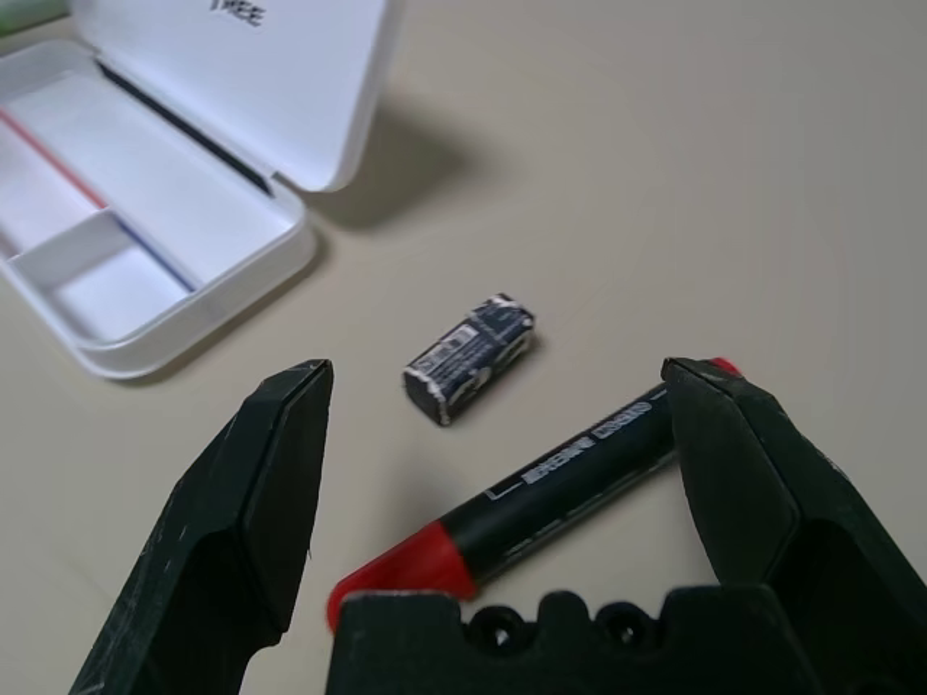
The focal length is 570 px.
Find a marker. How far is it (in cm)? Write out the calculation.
Pixel: (494, 529)
Endpoints: (488, 490), (526, 553)
Size in the image = √((526 − 488)² + (553 − 490)²) = 74 px
True size ≈ 1.7 cm
Distance from the camera = focal length × true size / size in the image = 570 × 1.7 / 74 = 13.1 cm
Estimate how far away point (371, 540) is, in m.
0.144
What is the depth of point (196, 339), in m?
0.182
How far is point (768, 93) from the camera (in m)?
0.259
